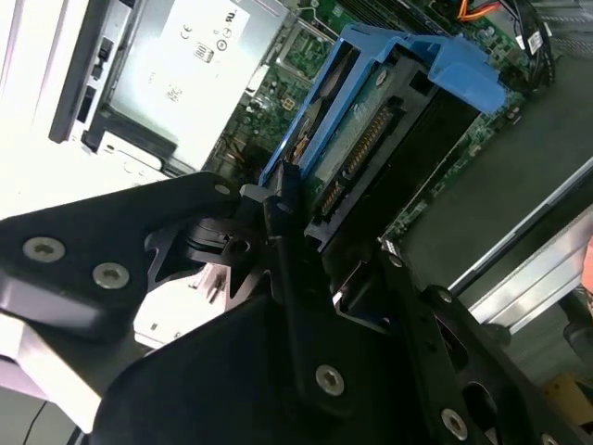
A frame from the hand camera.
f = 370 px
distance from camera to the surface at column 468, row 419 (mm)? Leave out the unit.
70

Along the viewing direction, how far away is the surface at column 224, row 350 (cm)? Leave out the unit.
6.8

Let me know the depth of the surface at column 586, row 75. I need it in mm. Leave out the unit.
326

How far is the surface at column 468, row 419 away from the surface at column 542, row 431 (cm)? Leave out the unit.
2.2

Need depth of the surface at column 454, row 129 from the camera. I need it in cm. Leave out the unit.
11.1

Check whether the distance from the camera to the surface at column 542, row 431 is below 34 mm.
No

